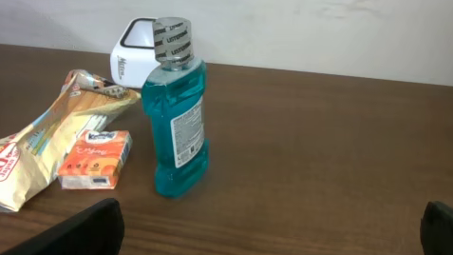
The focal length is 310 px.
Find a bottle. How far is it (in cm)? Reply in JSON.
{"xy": [175, 84], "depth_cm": 26.3}
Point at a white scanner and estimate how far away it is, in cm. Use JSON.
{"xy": [133, 55], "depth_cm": 49.8}
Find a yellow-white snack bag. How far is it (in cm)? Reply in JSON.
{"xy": [14, 164], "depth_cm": 28.7}
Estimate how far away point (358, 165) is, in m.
0.385
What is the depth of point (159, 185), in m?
0.311
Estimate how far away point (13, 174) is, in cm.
28.3
